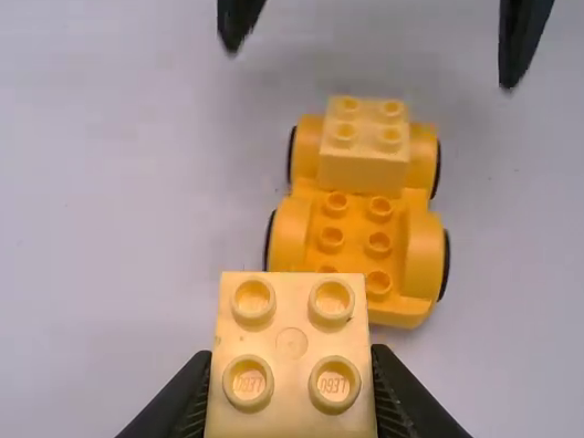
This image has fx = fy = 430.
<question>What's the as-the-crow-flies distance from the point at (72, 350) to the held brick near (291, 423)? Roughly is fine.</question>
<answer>0.10 m.</answer>
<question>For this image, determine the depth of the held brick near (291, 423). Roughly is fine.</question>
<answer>0.08 m.</answer>
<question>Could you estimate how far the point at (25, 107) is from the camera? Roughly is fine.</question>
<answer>0.24 m.</answer>
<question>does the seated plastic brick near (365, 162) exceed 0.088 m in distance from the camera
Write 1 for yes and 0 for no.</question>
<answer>1</answer>
